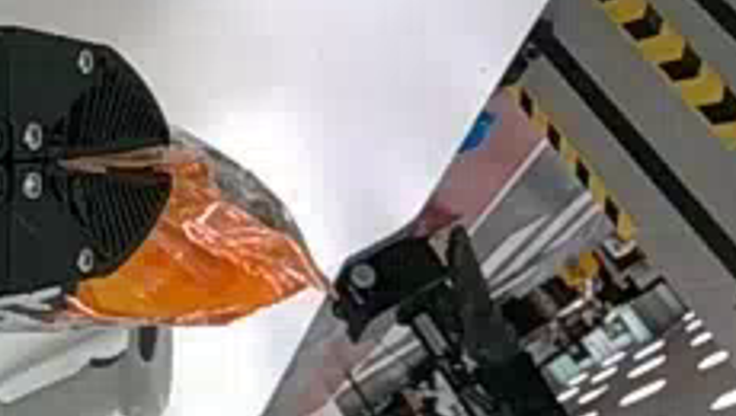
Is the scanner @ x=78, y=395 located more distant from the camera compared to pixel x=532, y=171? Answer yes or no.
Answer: No
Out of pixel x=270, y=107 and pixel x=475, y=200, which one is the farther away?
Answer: Pixel x=475, y=200
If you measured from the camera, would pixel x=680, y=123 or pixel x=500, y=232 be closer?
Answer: Pixel x=680, y=123
